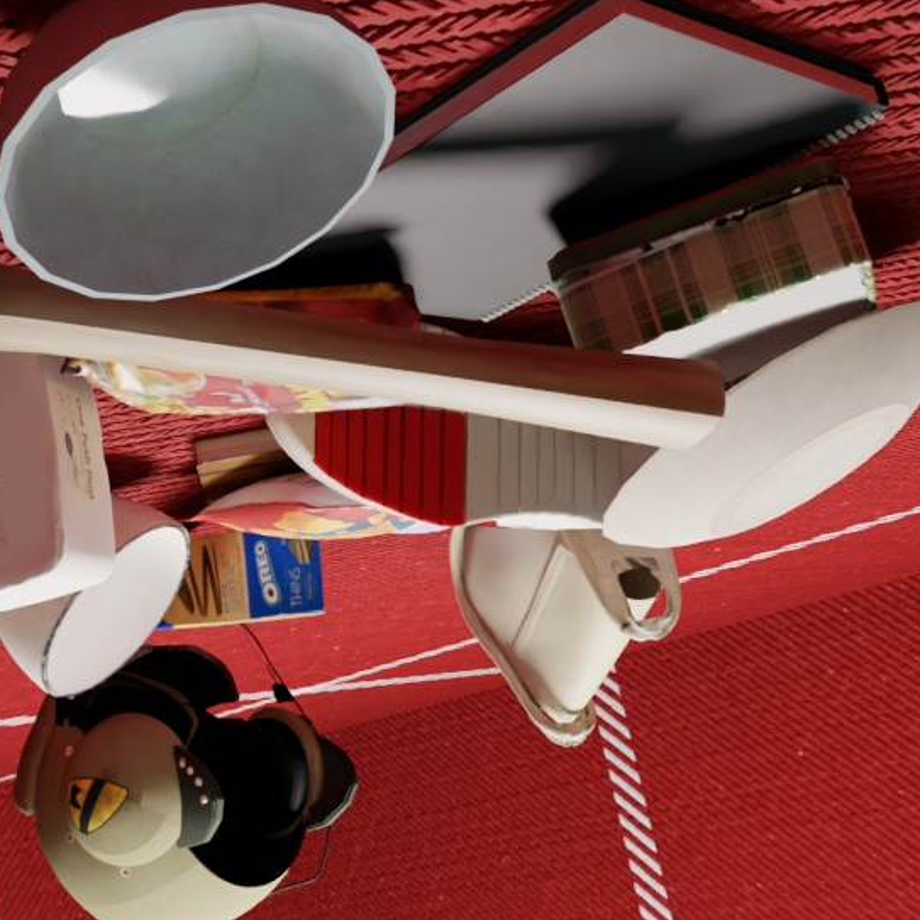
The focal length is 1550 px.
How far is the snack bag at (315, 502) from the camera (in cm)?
87.7
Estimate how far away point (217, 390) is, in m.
0.590
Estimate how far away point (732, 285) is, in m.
0.624
